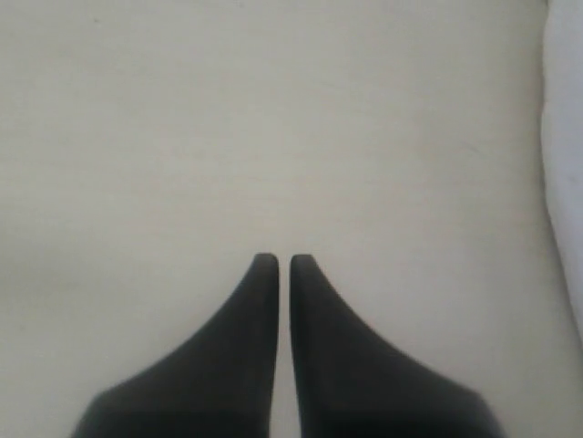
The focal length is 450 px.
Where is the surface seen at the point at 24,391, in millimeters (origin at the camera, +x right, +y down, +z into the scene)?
(-74, 53, 126)

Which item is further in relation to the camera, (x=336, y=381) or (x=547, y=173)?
(x=547, y=173)

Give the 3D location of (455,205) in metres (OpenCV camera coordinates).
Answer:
(0.059, 0.003, 0.160)

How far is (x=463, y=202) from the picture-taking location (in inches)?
6.31

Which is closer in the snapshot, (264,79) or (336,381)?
(336,381)

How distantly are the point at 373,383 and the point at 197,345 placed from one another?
3.0 centimetres

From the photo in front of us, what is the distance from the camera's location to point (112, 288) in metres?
0.13

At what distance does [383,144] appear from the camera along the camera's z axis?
0.16 metres

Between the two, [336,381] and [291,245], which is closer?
[336,381]

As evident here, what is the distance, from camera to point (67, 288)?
0.13 meters

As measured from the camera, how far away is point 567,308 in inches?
6.61

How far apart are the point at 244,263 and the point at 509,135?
0.11 metres

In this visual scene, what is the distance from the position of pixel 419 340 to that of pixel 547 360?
5.2 cm

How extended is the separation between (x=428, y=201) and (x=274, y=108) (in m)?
0.06

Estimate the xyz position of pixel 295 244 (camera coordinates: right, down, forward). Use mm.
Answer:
(2, 15, 146)

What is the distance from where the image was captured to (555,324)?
166 mm

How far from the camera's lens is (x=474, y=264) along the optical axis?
0.16 meters

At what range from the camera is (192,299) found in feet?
0.45

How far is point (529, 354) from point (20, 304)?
0.549 ft

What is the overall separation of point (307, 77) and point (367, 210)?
0.163ft

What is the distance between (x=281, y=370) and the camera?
0.14m
